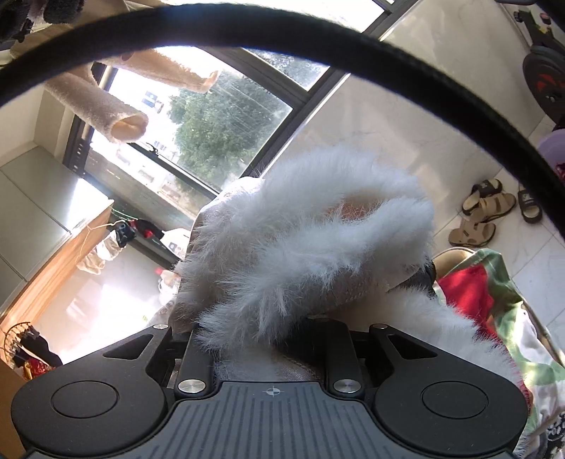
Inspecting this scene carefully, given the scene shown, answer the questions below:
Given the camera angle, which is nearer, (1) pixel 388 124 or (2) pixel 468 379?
(2) pixel 468 379

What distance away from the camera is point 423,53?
30.81 inches

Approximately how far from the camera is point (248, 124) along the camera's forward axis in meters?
1.29

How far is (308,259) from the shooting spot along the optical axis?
3.20 inches

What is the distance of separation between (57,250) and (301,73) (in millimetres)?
1660

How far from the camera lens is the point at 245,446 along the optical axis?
39 mm

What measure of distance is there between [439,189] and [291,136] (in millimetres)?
828

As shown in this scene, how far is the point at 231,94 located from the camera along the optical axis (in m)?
1.20

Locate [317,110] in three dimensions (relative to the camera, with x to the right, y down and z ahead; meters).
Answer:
(0.220, -0.593, 1.049)

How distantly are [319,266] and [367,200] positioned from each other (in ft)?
0.10

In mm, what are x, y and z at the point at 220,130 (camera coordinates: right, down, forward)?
(-260, -630, 1340)

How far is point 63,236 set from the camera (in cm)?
128.2

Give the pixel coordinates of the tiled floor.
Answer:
[523, 275]

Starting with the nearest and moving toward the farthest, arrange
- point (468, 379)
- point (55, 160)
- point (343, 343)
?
point (468, 379)
point (343, 343)
point (55, 160)

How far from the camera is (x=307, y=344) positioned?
8.9 cm

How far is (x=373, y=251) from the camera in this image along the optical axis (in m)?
0.08

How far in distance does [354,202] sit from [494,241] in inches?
54.70
